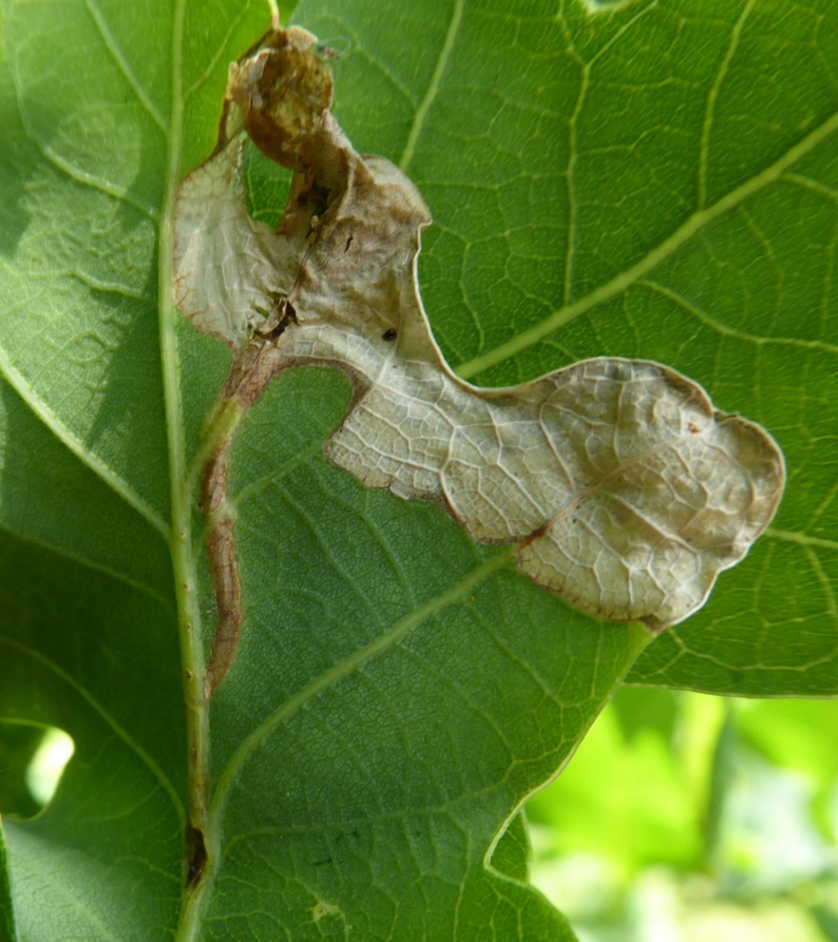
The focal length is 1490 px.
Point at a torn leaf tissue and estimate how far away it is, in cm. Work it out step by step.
Position in the image: (424, 428)
Edge pixels: (198, 168), (712, 578)
Size in pixels = sqrt((712 - 198)^2 + (578 - 168)^2) = 657 px
Real size: about 3.5 cm
Depth = focal length * real size / size in pixels = 1490 * 3.5 / 657 = 7.9 cm
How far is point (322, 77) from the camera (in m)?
0.078
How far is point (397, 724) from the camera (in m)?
0.081
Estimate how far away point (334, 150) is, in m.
0.079
